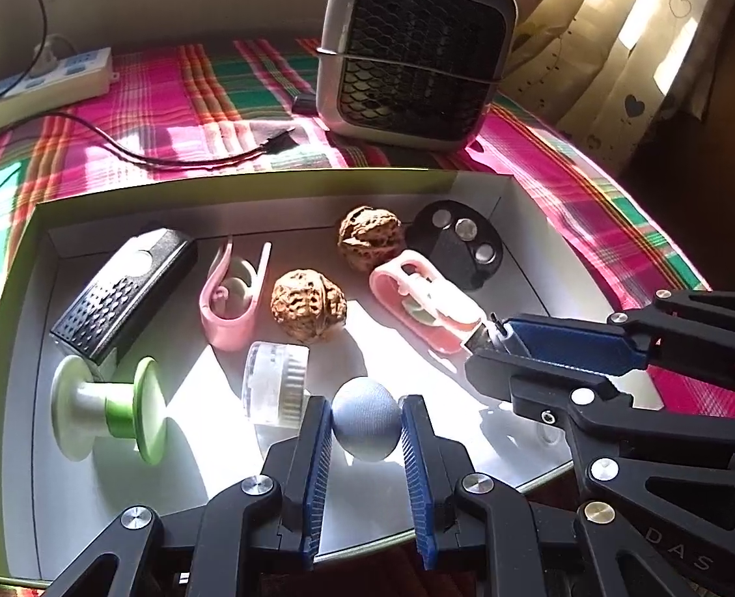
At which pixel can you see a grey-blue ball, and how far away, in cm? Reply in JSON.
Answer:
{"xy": [368, 426], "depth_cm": 10.7}

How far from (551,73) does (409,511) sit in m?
0.73

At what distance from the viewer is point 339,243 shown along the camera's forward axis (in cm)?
16.8

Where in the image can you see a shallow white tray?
(14, 278)

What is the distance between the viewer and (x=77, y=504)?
93mm

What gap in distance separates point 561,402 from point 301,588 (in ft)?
0.32

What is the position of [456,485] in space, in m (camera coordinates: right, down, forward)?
(0.019, 0.039, 0.077)

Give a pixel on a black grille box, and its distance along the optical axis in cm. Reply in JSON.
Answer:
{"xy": [125, 292], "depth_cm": 12.3}

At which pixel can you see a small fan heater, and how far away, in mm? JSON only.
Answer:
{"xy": [416, 51], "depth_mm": 204}

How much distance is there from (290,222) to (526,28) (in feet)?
1.75

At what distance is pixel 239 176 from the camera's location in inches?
6.15

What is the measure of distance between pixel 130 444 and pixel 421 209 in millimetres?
170

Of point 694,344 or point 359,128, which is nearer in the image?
point 694,344

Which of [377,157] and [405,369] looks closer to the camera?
[405,369]

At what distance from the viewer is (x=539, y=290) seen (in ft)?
0.64

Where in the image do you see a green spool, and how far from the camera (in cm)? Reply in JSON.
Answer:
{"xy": [111, 407], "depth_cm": 9.5}

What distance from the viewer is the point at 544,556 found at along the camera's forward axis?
0.06 meters

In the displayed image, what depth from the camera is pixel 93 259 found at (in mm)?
153

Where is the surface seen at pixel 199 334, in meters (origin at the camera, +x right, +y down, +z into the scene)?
(-0.065, 0.014, 0.144)

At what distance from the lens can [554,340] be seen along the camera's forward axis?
0.448ft

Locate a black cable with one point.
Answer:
[151, 159]

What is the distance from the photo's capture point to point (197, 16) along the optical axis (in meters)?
0.37

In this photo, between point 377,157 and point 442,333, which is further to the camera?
point 377,157
